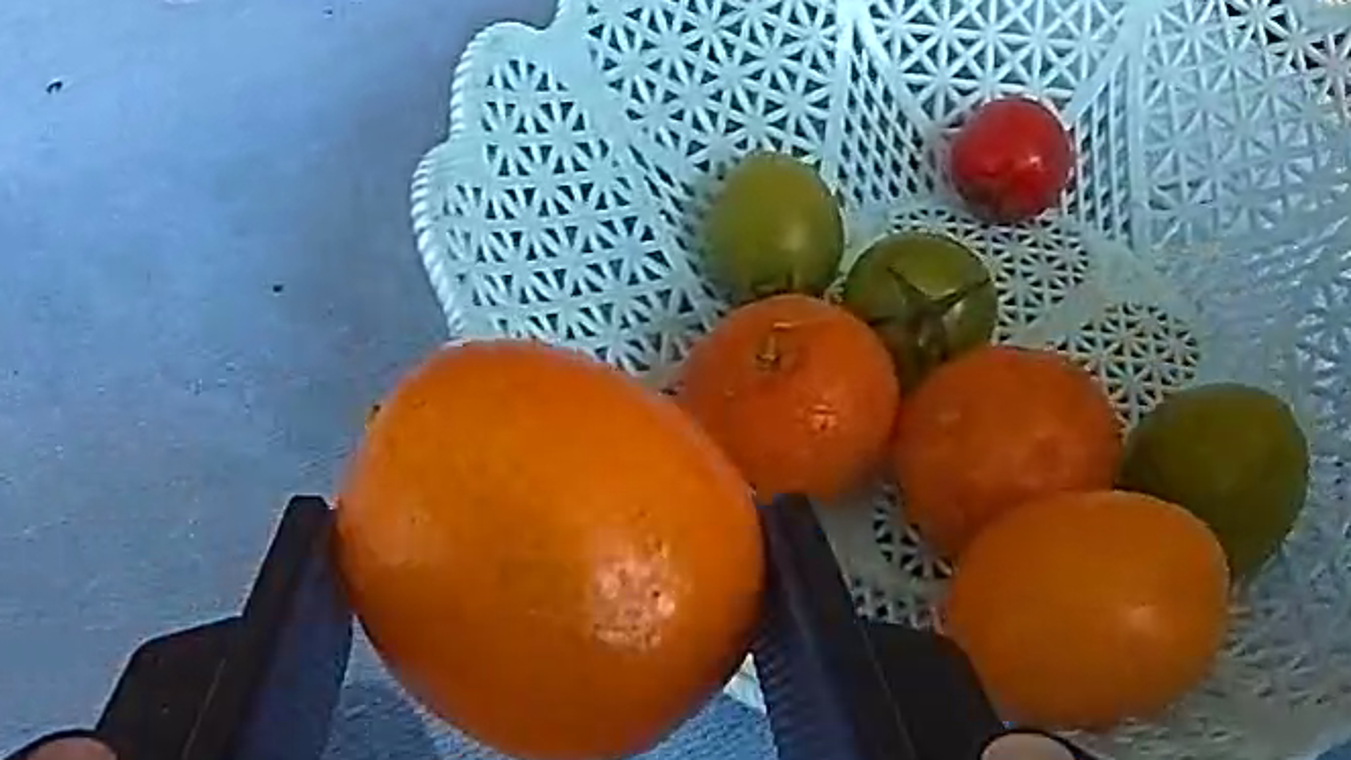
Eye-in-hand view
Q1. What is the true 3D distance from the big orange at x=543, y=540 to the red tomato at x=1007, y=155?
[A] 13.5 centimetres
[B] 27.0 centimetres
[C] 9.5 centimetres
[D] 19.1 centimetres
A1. D

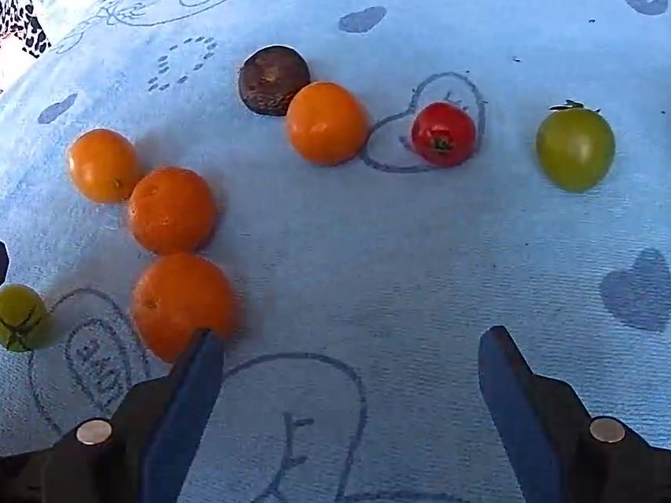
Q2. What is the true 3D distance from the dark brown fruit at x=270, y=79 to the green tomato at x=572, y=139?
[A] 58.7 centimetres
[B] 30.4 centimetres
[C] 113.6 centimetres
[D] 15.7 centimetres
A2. D

